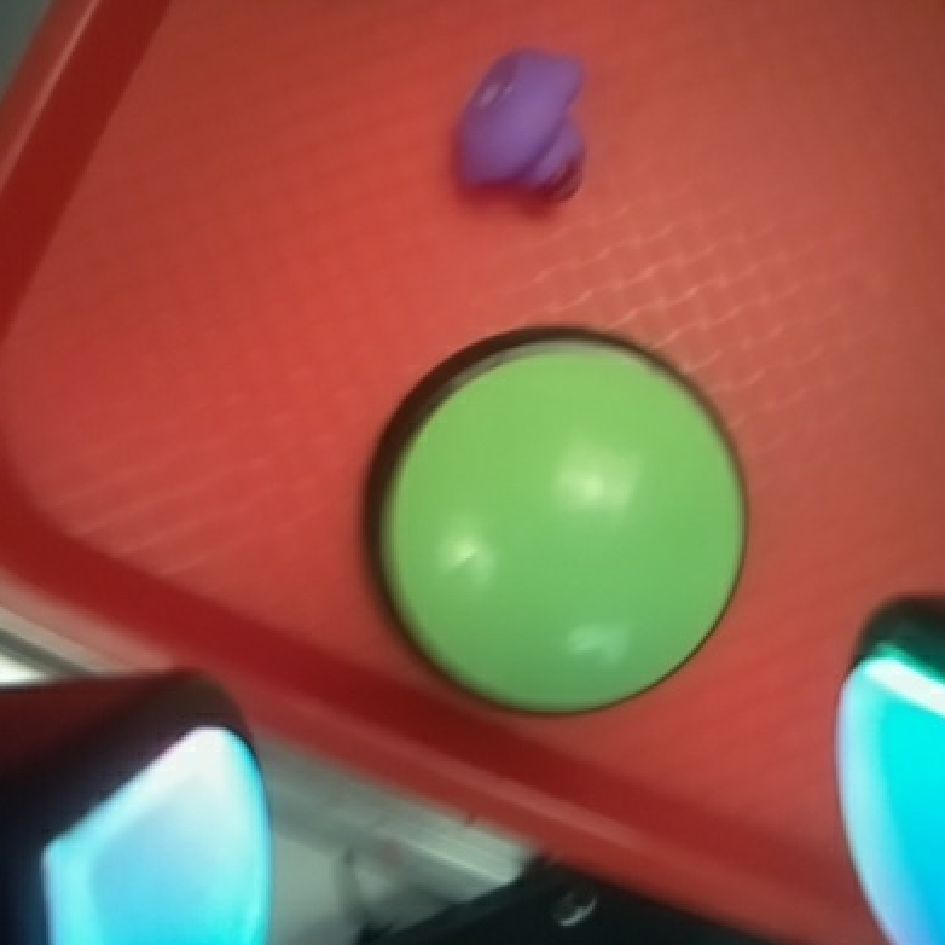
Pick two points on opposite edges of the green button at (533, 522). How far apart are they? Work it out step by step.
Physical size: about 7.6 cm
Opposite edges: (366, 522), (745, 522)
Size in the image = 745 - 366 = 379 px
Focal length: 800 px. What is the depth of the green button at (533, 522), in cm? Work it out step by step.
Depth = focal length * physical size / size in the image = 800 * 7.6 / 379 = 16.0 cm
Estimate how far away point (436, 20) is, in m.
0.19
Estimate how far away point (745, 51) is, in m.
0.20
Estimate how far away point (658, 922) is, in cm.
16.9
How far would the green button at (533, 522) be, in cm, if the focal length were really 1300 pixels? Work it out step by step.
Depth = focal length * physical size / size in the image = 1300 * 7.6 / 379 = 26.1 cm
